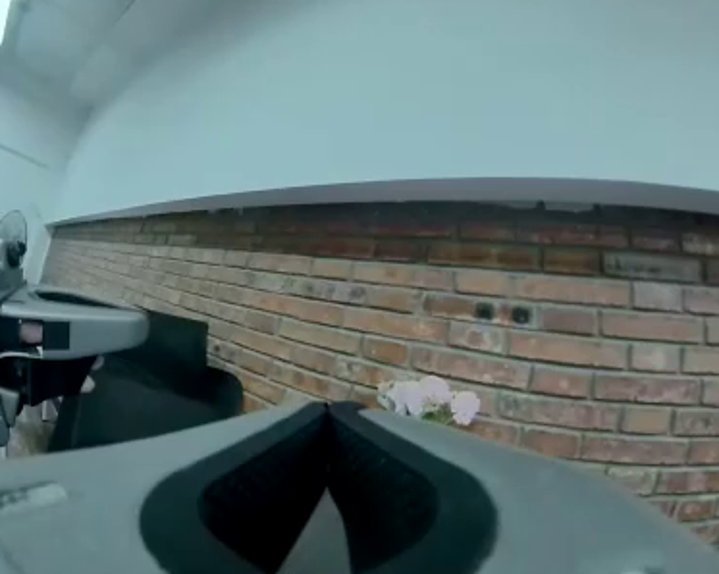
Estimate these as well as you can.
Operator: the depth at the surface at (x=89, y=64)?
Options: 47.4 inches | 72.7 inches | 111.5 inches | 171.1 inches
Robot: 72.7 inches
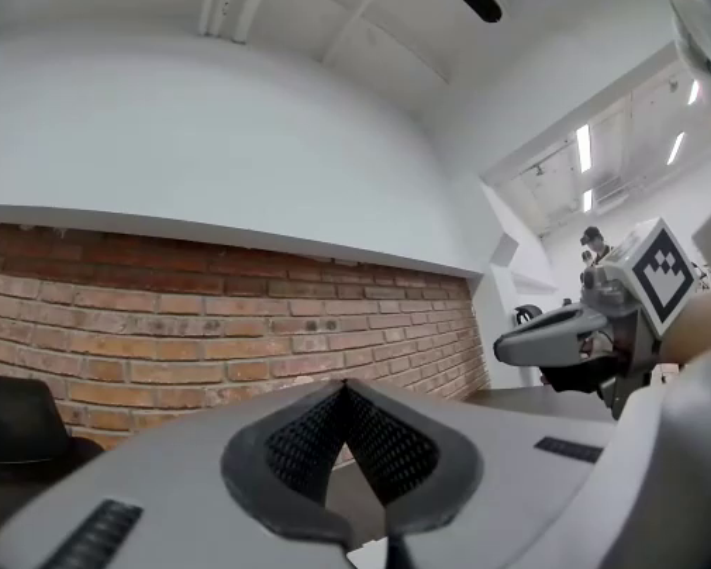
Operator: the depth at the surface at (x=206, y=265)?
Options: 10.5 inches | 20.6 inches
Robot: 20.6 inches
